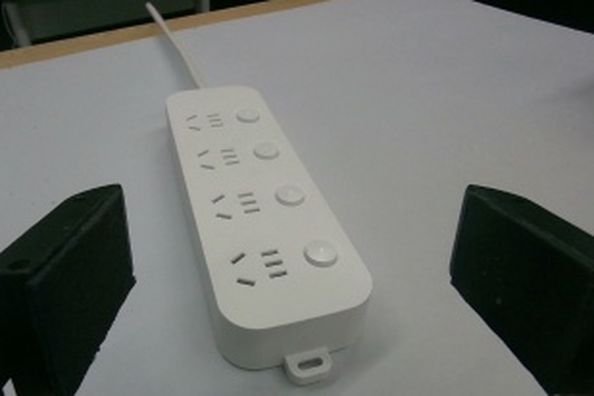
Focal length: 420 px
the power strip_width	6.9 cm
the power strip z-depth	17.9 cm
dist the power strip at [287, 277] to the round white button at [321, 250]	2.1 cm
